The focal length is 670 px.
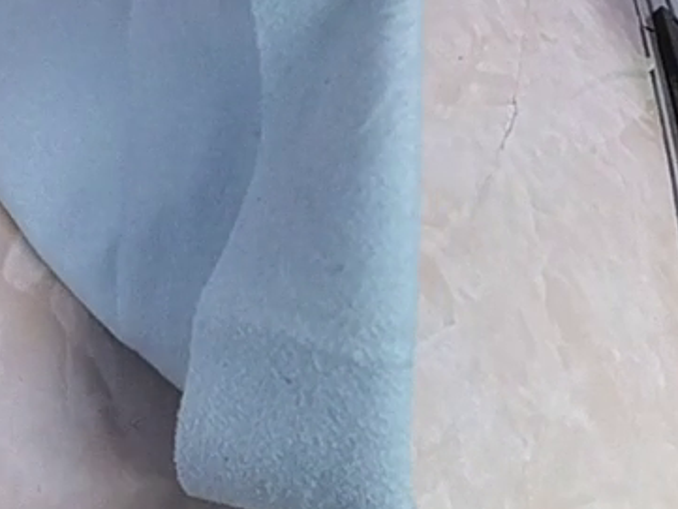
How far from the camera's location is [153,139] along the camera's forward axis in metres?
0.140

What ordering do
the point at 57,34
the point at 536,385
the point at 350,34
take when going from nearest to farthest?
the point at 350,34, the point at 57,34, the point at 536,385

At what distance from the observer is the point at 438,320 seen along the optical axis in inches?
6.46

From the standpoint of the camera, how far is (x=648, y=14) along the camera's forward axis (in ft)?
1.267

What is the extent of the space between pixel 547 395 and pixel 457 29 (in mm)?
141

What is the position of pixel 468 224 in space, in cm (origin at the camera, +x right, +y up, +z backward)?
(3.7, 0.9, -18.7)

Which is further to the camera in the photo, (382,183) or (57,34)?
(57,34)

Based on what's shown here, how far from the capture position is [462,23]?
243 mm

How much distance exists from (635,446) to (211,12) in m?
0.173

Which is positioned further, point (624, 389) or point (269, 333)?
point (624, 389)

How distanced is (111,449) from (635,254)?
195 millimetres

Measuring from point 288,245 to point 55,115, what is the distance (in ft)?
0.255

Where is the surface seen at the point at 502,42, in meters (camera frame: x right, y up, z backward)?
(0.065, 0.085, -0.252)

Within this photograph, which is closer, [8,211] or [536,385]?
[8,211]

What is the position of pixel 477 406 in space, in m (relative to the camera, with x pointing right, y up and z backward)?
(0.034, -0.038, -0.158)

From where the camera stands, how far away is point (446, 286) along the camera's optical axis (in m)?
0.171

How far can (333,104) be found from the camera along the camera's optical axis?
7.8 cm

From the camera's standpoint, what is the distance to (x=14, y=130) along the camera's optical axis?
127 mm

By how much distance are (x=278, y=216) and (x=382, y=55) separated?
0.026 meters

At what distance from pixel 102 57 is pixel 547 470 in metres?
0.150

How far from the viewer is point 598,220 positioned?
22.6 cm

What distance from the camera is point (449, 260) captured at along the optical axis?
0.176 m

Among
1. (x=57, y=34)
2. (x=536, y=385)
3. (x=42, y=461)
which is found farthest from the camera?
(x=536, y=385)
